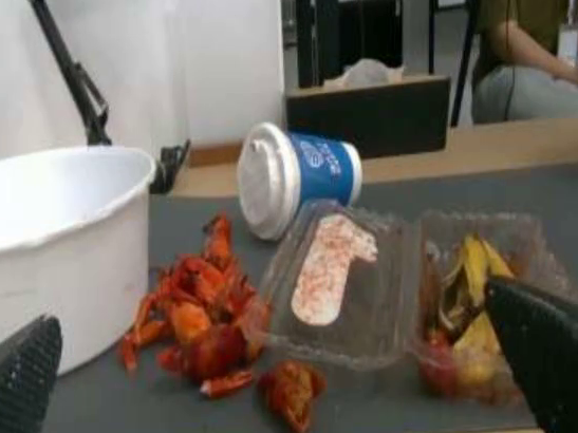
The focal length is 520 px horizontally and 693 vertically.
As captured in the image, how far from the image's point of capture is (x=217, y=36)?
2.530ft

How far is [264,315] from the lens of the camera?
1.166 feet

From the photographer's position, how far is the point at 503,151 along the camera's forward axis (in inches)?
29.16

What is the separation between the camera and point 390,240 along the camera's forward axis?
454mm

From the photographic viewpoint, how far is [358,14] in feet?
7.450

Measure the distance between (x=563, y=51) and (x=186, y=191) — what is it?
1.413 metres

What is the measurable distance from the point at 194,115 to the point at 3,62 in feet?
1.054

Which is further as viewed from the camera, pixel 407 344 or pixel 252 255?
pixel 252 255

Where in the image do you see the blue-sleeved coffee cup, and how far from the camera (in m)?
(298, 175), 0.503 m

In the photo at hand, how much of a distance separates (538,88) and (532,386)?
1.488 meters

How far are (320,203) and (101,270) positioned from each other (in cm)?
21.4

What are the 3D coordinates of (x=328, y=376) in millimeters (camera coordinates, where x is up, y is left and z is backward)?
(-79, -25, -338)

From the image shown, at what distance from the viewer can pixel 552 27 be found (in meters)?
1.664

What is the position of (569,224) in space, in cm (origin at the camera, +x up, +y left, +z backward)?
(-0.7, -26.2, -52.4)

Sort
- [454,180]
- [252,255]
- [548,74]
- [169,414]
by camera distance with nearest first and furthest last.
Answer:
[169,414] → [252,255] → [454,180] → [548,74]

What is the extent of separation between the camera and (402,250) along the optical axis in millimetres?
437

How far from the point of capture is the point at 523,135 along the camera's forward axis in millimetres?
793

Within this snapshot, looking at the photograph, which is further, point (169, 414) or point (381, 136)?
point (381, 136)
